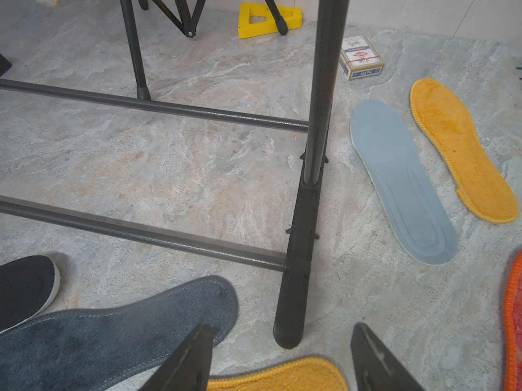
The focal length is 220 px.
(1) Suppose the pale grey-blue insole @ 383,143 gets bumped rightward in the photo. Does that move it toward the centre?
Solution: no
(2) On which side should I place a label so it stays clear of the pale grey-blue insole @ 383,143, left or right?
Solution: left
